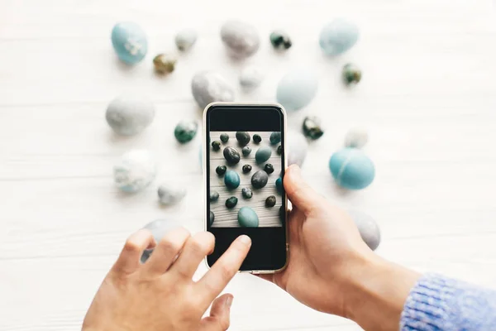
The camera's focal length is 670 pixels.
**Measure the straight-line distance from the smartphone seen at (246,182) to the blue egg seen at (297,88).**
15.6 cm

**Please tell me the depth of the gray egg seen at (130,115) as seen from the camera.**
71.6 cm

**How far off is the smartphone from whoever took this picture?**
62.3 cm

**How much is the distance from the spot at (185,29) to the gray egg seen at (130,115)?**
12.5 cm

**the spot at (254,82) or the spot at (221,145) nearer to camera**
the spot at (221,145)

